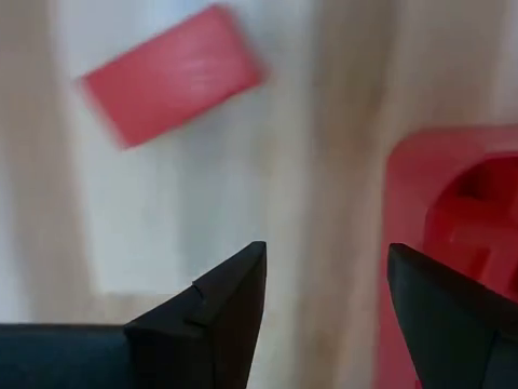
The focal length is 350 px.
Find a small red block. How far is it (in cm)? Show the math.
Pixel: (172, 75)
Endpoints: (106, 115), (244, 39)
Apparent span = √((244 - 106)² + (115 - 39)²) = 158 px
True span ≈ 5.7 cm
Distance from the camera = focal length · true span / apparent span = 350 · 5.7 / 158 = 12.6 cm
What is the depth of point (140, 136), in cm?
13.1
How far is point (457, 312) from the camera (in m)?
0.068
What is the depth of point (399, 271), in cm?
9.5
